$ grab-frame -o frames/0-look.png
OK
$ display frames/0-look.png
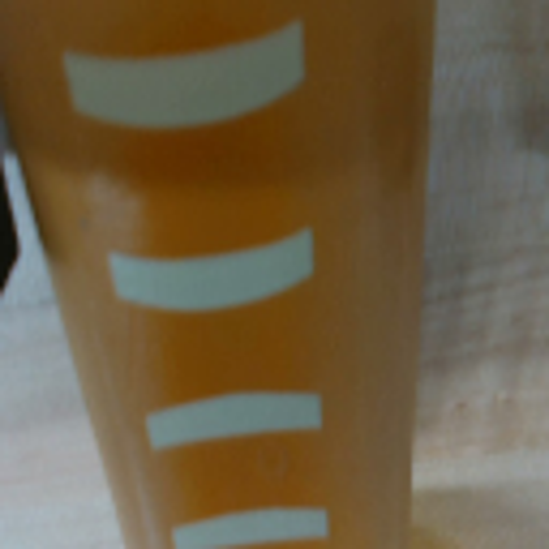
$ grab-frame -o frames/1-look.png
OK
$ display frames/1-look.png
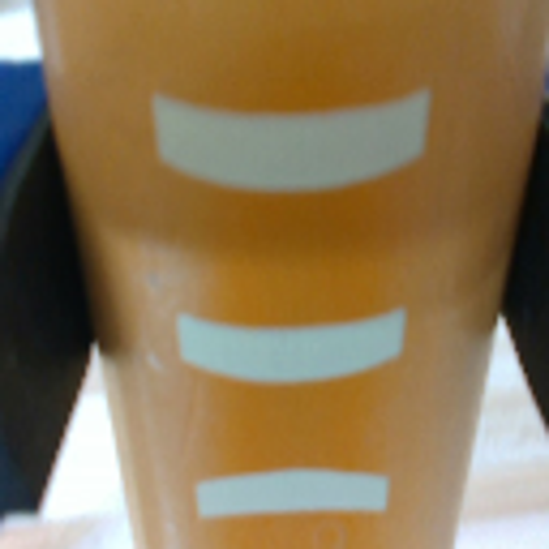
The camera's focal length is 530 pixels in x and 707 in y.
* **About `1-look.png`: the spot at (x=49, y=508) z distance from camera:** 12 inches
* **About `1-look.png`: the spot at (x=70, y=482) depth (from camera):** 12 inches
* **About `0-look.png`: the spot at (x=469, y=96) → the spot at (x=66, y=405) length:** 3 inches
